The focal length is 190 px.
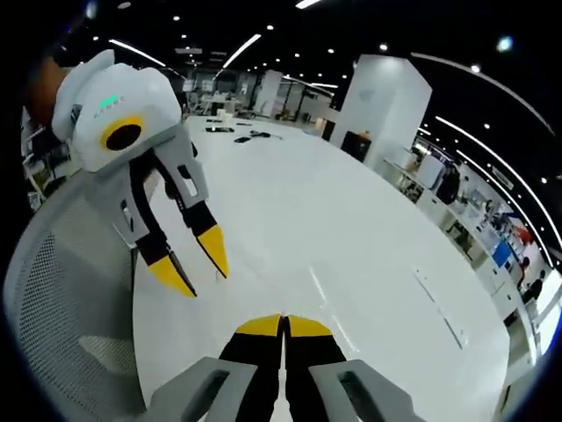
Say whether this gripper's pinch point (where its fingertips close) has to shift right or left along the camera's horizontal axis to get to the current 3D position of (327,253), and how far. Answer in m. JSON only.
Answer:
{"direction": "right", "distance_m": 0.083}

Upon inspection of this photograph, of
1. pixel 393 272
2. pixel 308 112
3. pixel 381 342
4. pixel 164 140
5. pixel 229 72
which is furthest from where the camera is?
pixel 308 112

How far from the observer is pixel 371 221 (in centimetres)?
54.3

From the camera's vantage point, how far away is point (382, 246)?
447mm

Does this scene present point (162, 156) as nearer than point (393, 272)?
Yes

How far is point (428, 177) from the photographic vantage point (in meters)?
1.678

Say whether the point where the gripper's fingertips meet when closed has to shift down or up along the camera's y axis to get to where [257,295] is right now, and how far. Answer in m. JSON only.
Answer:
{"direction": "down", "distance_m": 0.043}

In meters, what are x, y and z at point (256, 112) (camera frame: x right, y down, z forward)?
(-0.807, -3.830, 5.317)

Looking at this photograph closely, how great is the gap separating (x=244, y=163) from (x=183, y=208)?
0.514 m

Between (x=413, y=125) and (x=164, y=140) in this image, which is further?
(x=413, y=125)

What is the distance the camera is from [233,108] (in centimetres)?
427.3

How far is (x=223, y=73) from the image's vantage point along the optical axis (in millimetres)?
4245

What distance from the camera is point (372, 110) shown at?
2.009 m

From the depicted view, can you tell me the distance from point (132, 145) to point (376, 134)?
268.1 centimetres

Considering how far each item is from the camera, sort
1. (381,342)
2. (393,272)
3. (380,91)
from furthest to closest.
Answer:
(380,91), (393,272), (381,342)

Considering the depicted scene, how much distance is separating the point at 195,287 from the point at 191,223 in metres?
0.136

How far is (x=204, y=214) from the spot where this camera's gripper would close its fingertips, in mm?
100

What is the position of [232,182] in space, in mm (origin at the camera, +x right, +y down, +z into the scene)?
(-132, -120, 480)

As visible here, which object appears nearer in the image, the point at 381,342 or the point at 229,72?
the point at 381,342

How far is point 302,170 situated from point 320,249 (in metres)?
0.429

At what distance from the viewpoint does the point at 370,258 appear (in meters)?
0.395

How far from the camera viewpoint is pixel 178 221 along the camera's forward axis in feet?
1.042

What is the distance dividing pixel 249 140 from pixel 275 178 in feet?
1.387

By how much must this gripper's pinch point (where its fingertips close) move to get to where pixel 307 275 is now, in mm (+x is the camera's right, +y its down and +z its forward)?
(34, 27, 180)

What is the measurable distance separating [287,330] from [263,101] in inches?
258.75

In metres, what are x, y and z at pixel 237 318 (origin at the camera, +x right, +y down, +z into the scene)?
(-0.057, 0.119, 0.217)

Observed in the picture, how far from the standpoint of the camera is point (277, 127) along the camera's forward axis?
141.5 cm
